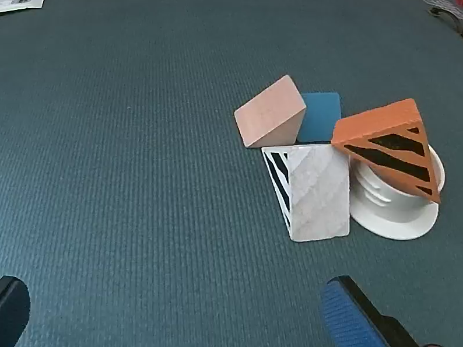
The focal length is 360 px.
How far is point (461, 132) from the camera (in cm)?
20.1
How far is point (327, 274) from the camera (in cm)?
13.9
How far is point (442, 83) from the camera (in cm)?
24.3
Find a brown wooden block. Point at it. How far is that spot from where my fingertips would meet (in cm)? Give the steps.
Where the fingertips would meet: pixel (177, 269), depth ≈ 13.1 cm
Brown wooden block: pixel (271, 118), depth ≈ 18.2 cm
Forward = object depth - fingertip depth = 18.2 - 13.1 = 5.1 cm
Right of the fingertips ≈ 4.9 cm
Down from the fingertips ≈ -6.4 cm
Total distance = √(forward² + right² + down²) = √(5.1² + 4.9² + (-6.4)²) = 9.5 cm
